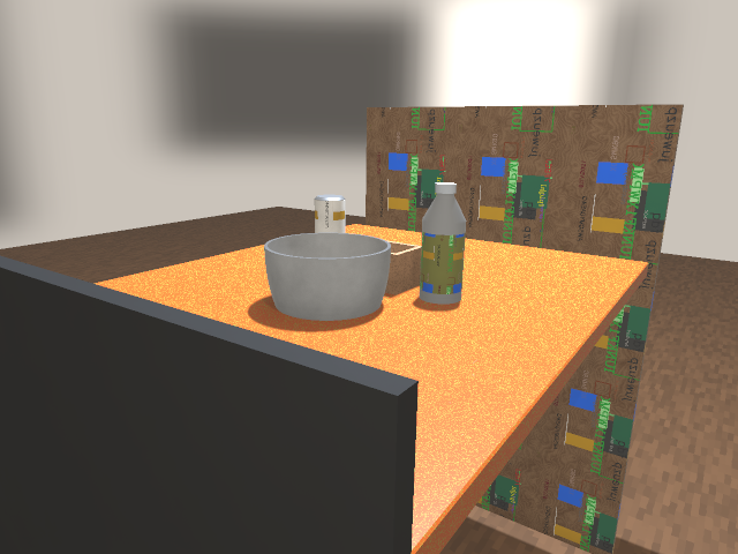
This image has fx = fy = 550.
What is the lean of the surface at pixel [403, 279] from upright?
0°
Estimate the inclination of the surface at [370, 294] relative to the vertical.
11°
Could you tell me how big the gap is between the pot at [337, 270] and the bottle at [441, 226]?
5 centimetres
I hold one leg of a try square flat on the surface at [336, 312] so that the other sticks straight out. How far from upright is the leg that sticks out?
75°
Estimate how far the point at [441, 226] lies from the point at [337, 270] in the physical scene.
17 centimetres
